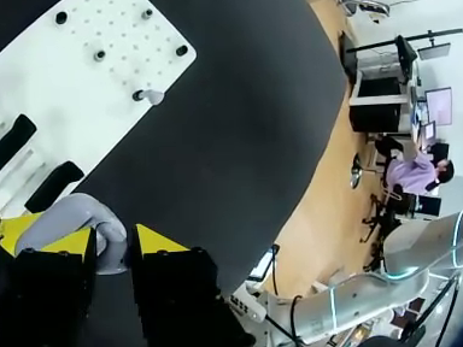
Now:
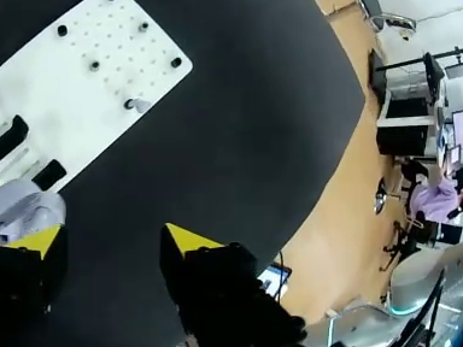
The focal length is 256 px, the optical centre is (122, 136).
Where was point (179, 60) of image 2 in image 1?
[184, 48]
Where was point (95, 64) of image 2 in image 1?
[101, 53]
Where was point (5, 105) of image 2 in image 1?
[1, 103]
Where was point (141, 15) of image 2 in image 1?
[143, 1]
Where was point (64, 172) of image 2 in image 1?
[81, 173]
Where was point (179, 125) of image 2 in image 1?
[186, 115]
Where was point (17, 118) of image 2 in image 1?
[21, 118]
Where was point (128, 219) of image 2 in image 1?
[143, 216]
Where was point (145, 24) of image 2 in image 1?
[148, 11]
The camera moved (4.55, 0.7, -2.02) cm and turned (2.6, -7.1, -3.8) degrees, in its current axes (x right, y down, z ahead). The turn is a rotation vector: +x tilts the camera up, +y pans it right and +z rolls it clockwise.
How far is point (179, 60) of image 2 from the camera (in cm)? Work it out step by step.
Match in image 1: (184, 48)
Lens distortion: too large to triangulate
Depth by eye ≈ 29.5 cm
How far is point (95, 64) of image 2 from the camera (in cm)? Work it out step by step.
Match in image 1: (101, 53)
Lens distortion: small
Without the rotation = (101, 53) rotated by (-2.6, 7.1, 3.8) degrees = (138, 66)
Shift in x = 138 − 95 = 43 px
Pixels from centre = 138 − 122 = 16 px
Depth = (focal length × move right − pixels from centre × move ahead) / shift = (256 × 4.55 − 16 × (-2.02)) / 43 = (1164.8 − (-32.32)) / 43 = 1197.12 / 43 = 27.8 cm
